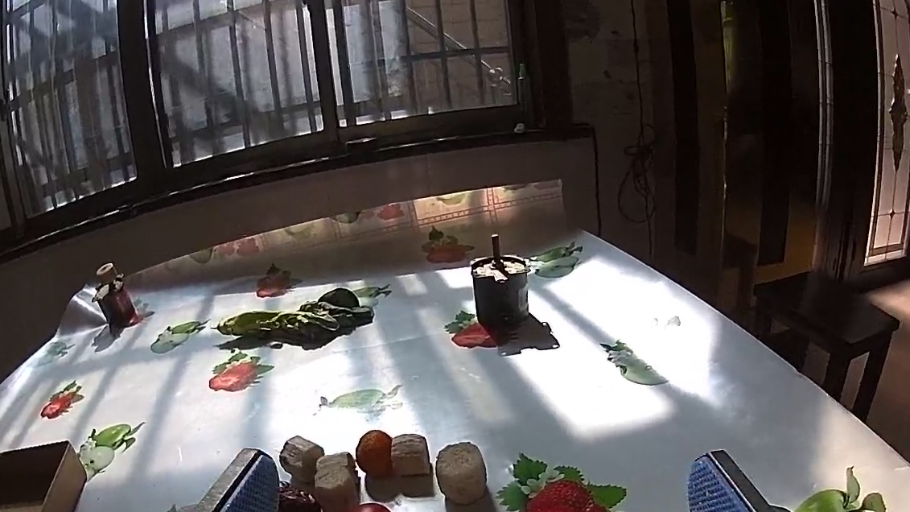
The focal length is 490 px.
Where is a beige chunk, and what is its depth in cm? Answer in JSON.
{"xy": [461, 470], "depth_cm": 28.9}
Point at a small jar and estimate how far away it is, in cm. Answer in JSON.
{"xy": [113, 299], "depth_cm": 63.2}
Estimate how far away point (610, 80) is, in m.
1.386
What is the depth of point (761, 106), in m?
1.142
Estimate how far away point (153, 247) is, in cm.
123.6
